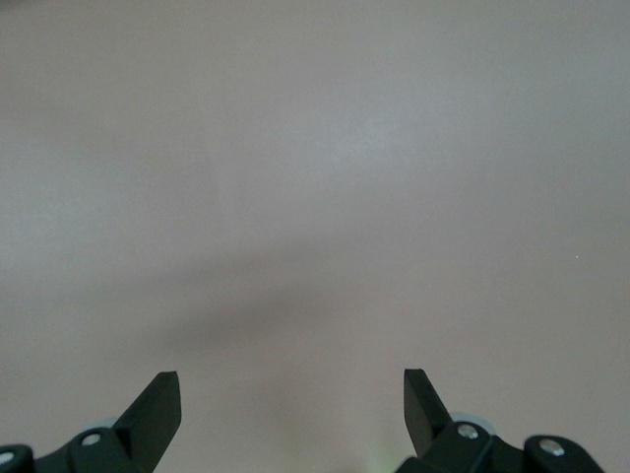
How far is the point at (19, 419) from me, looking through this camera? It's about 696 millimeters away.
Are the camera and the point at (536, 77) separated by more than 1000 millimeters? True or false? False
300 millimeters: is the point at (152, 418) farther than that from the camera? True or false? False
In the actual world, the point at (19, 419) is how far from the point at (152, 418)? Roughly 803 millimeters in a straight line.
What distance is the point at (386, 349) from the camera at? Somewhere near 669 millimeters.
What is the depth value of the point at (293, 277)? The point at (293, 277) sits about 652 millimeters away.
